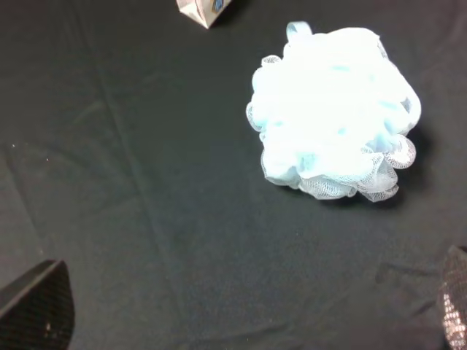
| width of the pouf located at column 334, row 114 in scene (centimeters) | 13.6 |
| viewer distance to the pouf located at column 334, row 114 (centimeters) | 32.9 |
